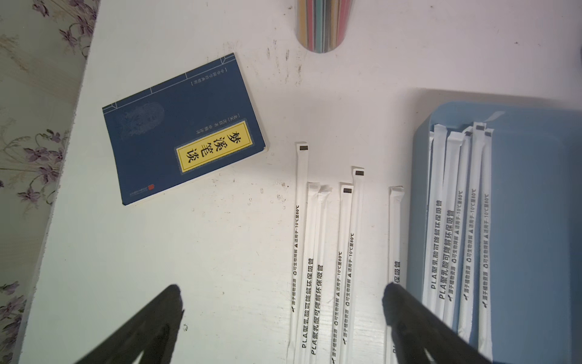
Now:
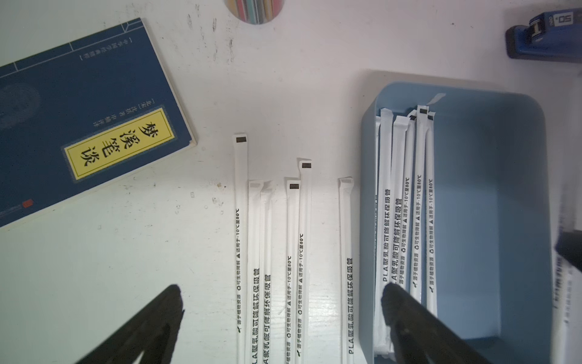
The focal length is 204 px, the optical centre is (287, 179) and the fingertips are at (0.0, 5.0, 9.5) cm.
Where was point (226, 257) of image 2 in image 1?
[286, 246]
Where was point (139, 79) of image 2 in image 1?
[230, 99]
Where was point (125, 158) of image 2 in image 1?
[216, 158]
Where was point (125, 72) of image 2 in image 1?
[221, 94]
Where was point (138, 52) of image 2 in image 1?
[230, 79]
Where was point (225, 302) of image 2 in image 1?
[281, 284]
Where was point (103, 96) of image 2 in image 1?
[204, 111]
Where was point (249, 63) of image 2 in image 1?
[313, 84]
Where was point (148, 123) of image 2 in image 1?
[234, 132]
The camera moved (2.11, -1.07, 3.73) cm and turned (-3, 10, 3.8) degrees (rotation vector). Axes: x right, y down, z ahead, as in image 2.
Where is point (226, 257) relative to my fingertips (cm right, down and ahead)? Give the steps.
Match in image 1: (286, 246)
Lens distortion: small
With the camera's turn undone = (286, 246) rotated by (3, -10, -3.8) degrees = (254, 236)
Parallax in x = 254 − 226 = 28 px
Pixels from centre = 254 − 287 = -33 px
Depth = (focal length × move right − pixels from centre × move ahead) ÷ parallax = (204 × 2.11 − (-33) × 3.73) ÷ 28 = (430.44 − (-123.09)) ÷ 28 = 553.53 ÷ 28 = 19.8 cm
Right of the camera ≈ -5.9 cm
Down from the camera ≈ 7.1 cm
Offset = (right, down, depth) − fingertips = (-5.9, 7.1, 19.8) − (0.0, 5.0, 9.5) = (-5.9, 2.1, 10.3) cm
If I closed now, would that point be between the fingertips? no
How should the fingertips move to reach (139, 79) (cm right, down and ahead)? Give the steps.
Match in image 1: (230, 99)
Lens distortion: small
With the camera's turn undone = (230, 99) rotated by (3, -10, -3.8) degrees = (181, 86)
Parallax in x = 181 − 139 = 42 px
Pixels from centre = 181 − 287 = -106 px
Depth = (focal length × move right − pixels from centre × move ahead) ÷ parallax = (204 × 2.11 − (-106) × 3.73) ÷ 42 = (430.44 − (-395.38)) ÷ 42 = 825.82 ÷ 42 = 19.7 cm
Right of the camera ≈ -14.4 cm
Down from the camera ≈ -9.0 cm
Offset = (right, down, depth) − fingertips = (-14.4, -9.0, 19.7) − (0.0, 5.0, 9.5) = (-14.4, -14.0, 10.2) cm
If I closed now, would that point be between the fingertips? no
